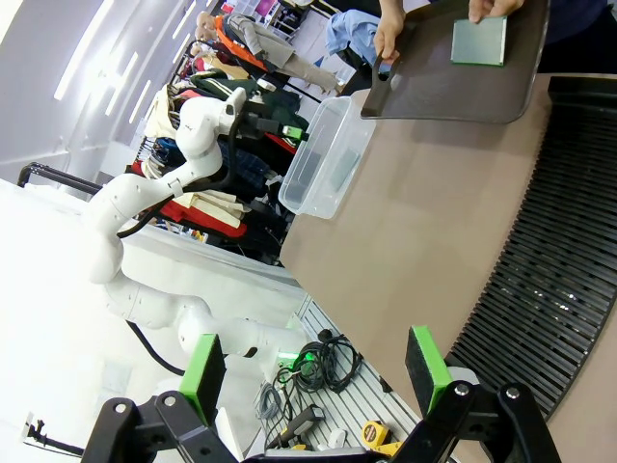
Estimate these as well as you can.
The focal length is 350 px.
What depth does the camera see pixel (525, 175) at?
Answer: About 44.1 cm.
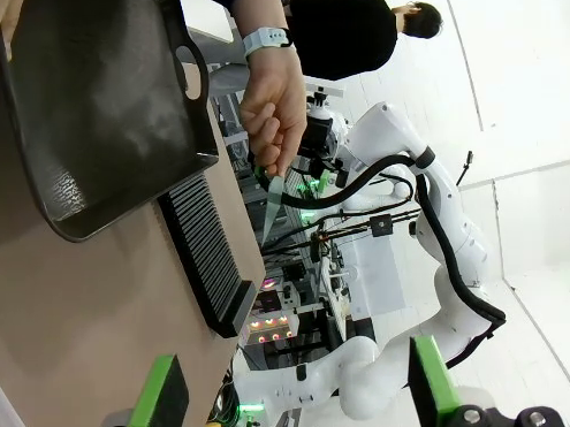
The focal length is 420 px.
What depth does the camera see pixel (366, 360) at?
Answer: About 96.3 cm.
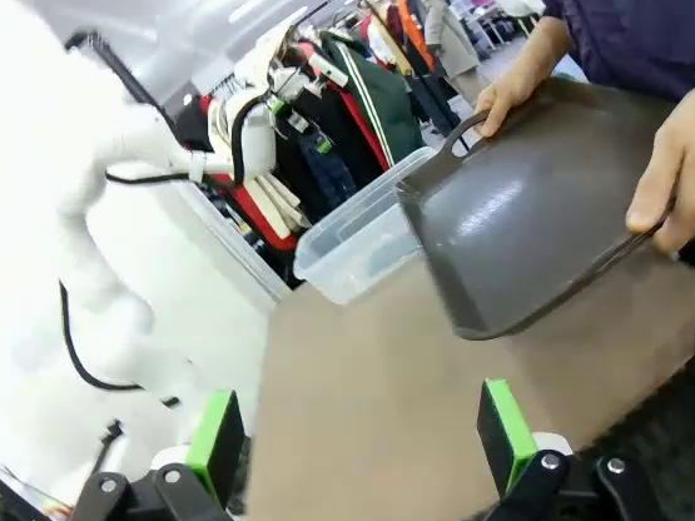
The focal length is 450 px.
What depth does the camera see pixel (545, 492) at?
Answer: About 8.3 cm.
